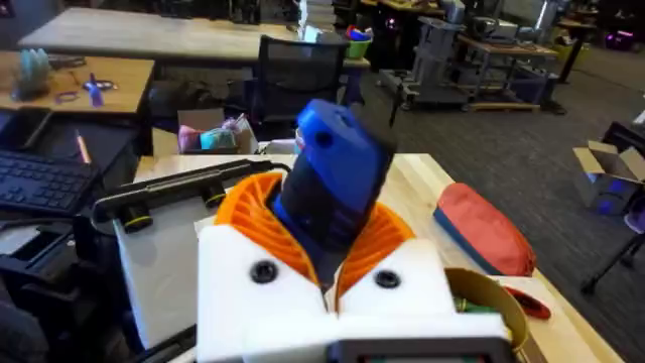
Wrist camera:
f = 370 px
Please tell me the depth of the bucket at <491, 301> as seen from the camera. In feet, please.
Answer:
~1.7 ft
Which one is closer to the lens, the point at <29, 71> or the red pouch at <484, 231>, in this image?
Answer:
The red pouch at <484, 231>
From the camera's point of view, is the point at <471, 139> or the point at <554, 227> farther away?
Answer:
The point at <471, 139>
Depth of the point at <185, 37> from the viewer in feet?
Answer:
~7.4 ft
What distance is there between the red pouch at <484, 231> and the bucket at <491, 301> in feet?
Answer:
~0.6 ft
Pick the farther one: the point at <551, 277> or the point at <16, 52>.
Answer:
The point at <551, 277>
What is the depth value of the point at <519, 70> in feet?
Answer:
~16.0 ft
